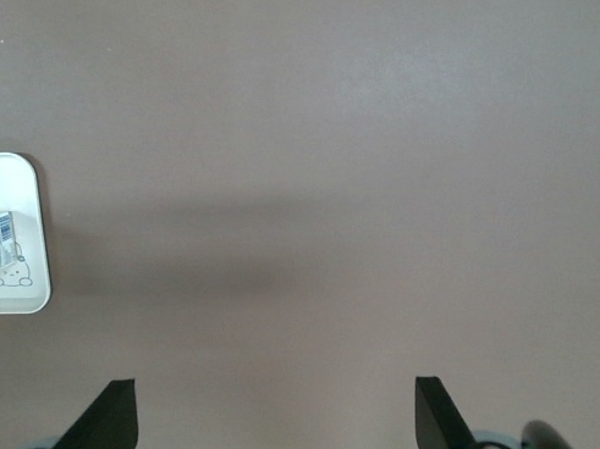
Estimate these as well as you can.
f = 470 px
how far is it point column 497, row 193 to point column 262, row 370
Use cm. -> Approx. 39.4 centimetres
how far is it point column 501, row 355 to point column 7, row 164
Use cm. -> Approx. 70.2 centimetres
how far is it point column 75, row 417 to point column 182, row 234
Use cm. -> Approx. 32.6 centimetres
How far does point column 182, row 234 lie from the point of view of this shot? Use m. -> Approx. 0.628 metres
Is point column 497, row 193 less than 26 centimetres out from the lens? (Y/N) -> N
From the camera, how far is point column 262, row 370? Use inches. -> Approx. 26.0 inches
